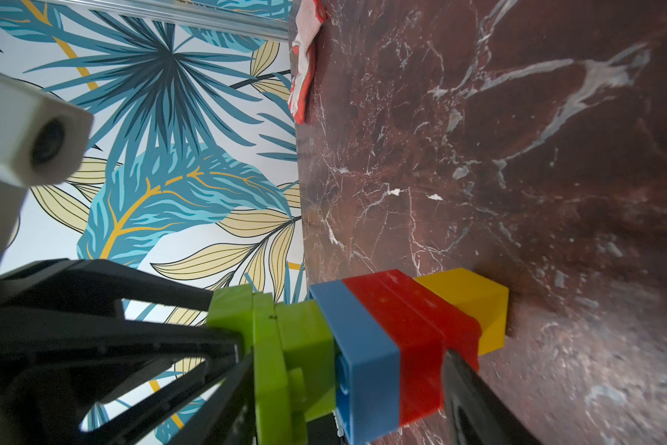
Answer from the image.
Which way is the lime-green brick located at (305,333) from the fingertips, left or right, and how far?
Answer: 1.8 centimetres to the left
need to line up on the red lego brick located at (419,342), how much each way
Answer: 2.5 centimetres to the right, 0.8 centimetres up
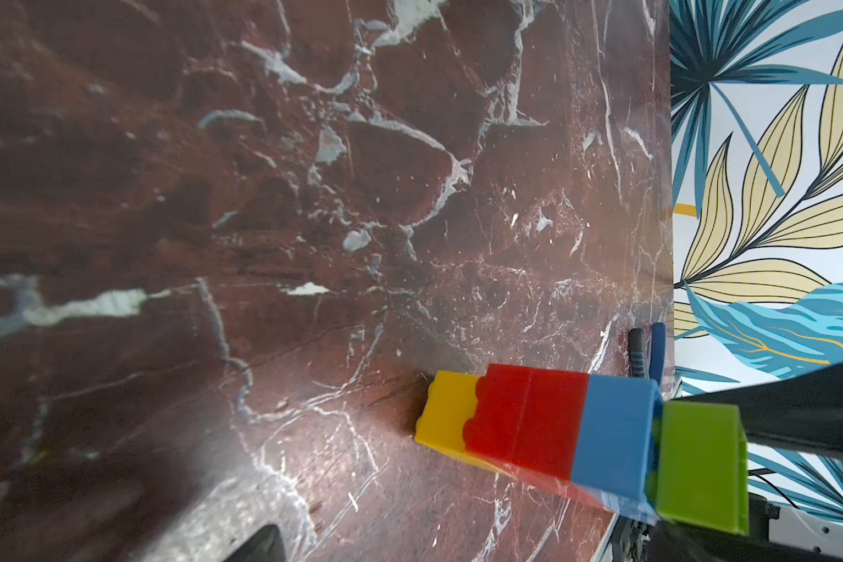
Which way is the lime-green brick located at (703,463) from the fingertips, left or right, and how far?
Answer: 6.6 centimetres to the right
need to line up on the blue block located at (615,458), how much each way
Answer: 4.2 centimetres to the right, 1.1 centimetres up
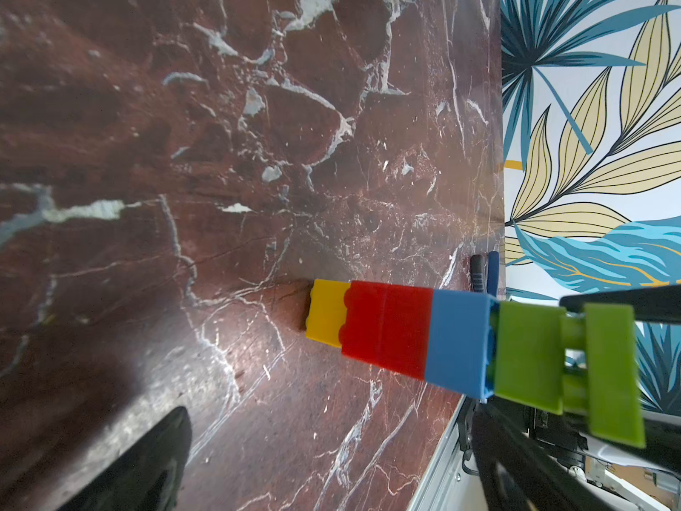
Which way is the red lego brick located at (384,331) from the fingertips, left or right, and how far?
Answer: 2.2 centimetres to the right
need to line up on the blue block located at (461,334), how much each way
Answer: 4.4 centimetres to the right, 2.1 centimetres up
